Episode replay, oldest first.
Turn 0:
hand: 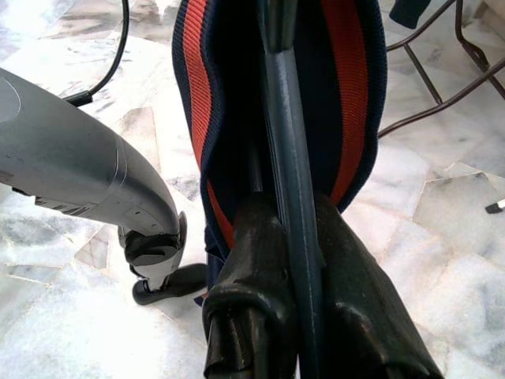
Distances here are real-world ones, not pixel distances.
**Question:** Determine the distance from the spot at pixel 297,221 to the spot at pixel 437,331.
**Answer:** Close to 0.867 m.

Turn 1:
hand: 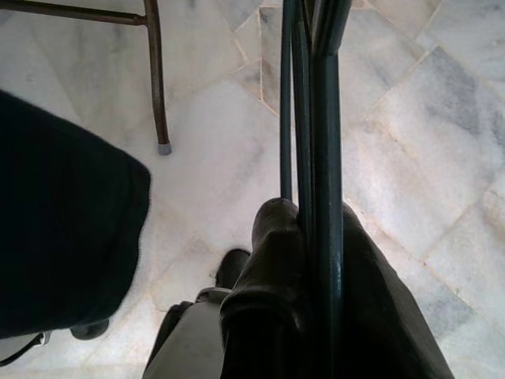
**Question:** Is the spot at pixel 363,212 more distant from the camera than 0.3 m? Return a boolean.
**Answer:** True

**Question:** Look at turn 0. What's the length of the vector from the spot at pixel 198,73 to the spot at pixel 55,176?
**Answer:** I'd say 0.242 m.

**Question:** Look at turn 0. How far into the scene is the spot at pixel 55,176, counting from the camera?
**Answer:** It's 0.270 m away.

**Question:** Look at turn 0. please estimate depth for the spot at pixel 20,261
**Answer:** Close to 0.834 m.

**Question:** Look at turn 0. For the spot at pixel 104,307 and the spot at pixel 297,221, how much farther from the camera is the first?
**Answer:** That's about 0.706 m.

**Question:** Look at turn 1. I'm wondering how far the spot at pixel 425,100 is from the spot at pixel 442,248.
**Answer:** I get 0.296 m.

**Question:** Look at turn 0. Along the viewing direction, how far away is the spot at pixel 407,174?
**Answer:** It's roughly 1.005 m from the lens.

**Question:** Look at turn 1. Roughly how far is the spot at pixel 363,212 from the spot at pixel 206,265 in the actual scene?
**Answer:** About 0.323 m apart.

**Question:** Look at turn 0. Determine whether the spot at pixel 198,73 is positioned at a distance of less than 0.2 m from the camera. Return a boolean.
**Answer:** True

